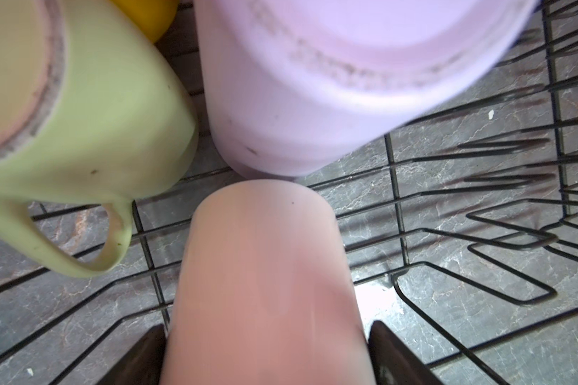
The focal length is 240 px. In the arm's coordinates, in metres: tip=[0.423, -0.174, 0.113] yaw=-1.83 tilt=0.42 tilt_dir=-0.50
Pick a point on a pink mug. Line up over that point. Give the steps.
Pink mug: pixel (326, 65)
Where the gripper would land: (249, 260)
Gap right in the picture ~ 0.004 m
Gap up in the picture ~ 0.074 m
Picture right, in the arm's axes = (cos(yaw), sin(yaw)) = (cos(-1.83), sin(-1.83)) = (-0.256, -0.967)
Picture up, in the arm's axes = (-sin(yaw), cos(yaw)) = (0.967, -0.256)
Move = gap right * picture right + gap up * picture up = 0.004 * (-0.256, -0.967) + 0.074 * (0.967, -0.256) = (0.071, -0.023) m
New position = tip + move = (0.423, -0.174) + (0.071, -0.023) = (0.494, -0.197) m
Distance to move = sqrt(0.071**2 + (-0.023)**2) = 0.075 m
Lined up to begin with (within 0.02 m)? 0.075 >= 0.02, so no
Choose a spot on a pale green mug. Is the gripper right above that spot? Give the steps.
Pale green mug: pixel (61, 113)
Where the gripper would land: (249, 260)
Gap right in the picture ~ -0.051 m
Gap up in the picture ~ 0.073 m
Picture right, in the arm's axes = (cos(yaw), sin(yaw)) = (cos(-1.83), sin(-1.83)) = (-0.256, -0.967)
Picture up, in the arm's axes = (-sin(yaw), cos(yaw)) = (0.967, -0.256)
Move = gap right * picture right + gap up * picture up = -0.051 * (-0.256, -0.967) + 0.073 * (0.967, -0.256) = (0.084, 0.031) m
New position = tip + move = (0.423, -0.174) + (0.084, 0.031) = (0.507, -0.143) m
Distance to move = sqrt(0.084**2 + 0.031**2) = 0.090 m
Lined up (within 0.02 m)? 0.090 >= 0.02, so no
